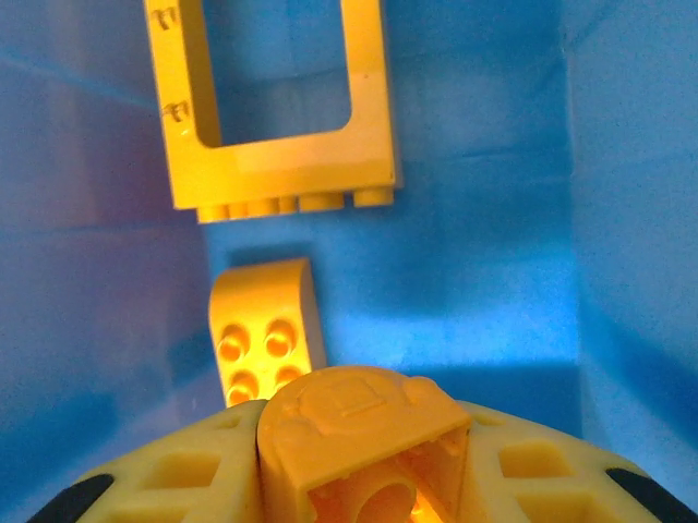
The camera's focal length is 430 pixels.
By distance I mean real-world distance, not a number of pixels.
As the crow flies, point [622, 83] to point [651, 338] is 61 mm.
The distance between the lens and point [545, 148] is 131 mm.
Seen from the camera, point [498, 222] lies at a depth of 136 mm.
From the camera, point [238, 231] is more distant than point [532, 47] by 25 mm.
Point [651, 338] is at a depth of 96 mm.
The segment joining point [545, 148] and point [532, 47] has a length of 31 mm.
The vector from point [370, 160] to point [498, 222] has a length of 52 mm.
